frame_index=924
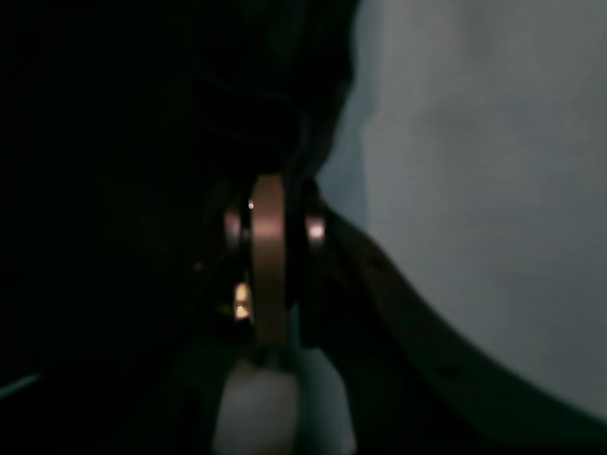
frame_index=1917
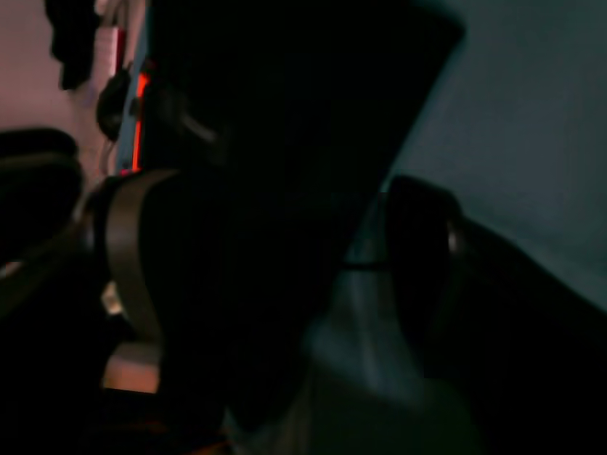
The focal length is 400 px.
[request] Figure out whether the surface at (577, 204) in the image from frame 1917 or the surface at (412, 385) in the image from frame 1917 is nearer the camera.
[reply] surface at (577, 204) in the image from frame 1917
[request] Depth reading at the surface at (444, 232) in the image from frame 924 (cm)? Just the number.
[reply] 12.6
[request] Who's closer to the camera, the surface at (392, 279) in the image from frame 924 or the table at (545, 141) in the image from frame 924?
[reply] surface at (392, 279) in the image from frame 924
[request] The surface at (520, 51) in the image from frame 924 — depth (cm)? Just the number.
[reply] 12.1
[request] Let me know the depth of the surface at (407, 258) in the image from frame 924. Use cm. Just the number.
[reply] 12.9
